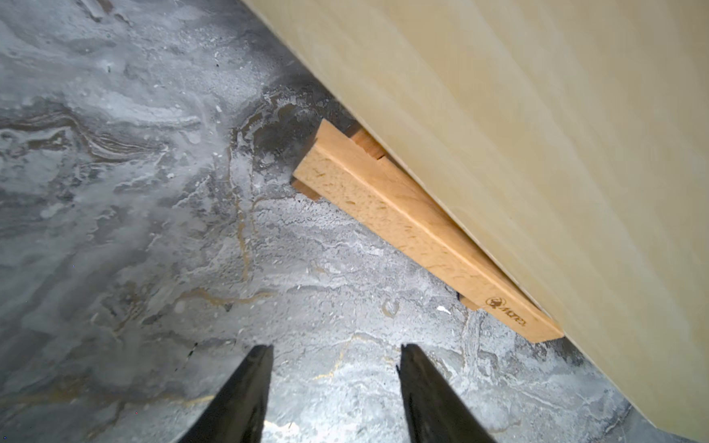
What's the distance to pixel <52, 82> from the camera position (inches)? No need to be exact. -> 4 in
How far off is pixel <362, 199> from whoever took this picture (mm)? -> 122 mm
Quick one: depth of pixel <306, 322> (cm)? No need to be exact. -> 15 cm
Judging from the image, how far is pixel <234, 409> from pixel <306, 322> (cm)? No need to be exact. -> 8 cm
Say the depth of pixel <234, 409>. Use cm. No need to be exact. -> 7 cm
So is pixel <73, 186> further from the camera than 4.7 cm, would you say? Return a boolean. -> true
